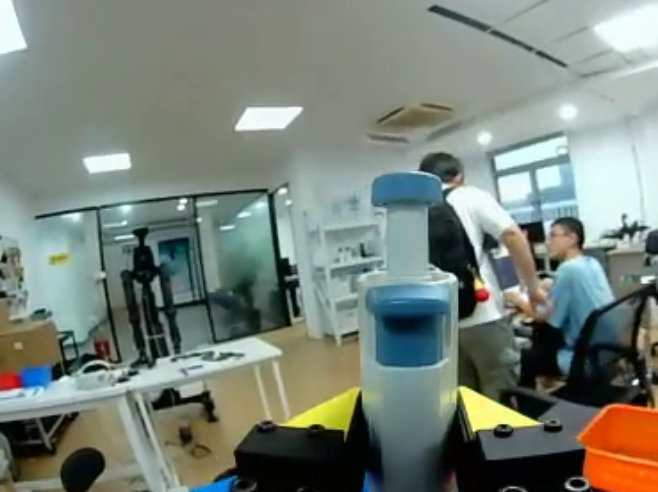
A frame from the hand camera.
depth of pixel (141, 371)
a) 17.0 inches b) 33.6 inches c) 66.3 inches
c) 66.3 inches
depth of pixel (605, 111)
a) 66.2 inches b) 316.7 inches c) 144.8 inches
c) 144.8 inches
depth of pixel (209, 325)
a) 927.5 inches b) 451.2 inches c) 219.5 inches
c) 219.5 inches
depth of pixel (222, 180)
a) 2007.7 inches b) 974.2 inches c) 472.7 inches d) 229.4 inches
d) 229.4 inches
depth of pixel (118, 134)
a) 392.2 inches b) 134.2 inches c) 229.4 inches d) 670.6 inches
b) 134.2 inches
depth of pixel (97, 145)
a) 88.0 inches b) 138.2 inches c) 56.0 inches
b) 138.2 inches
